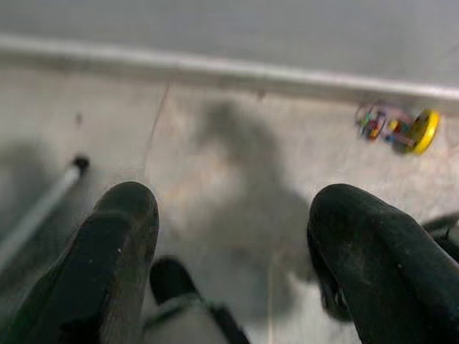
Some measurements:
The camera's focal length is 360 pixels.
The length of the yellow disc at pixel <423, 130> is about 8 centimeters.
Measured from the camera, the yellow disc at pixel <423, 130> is 66 centimeters away.
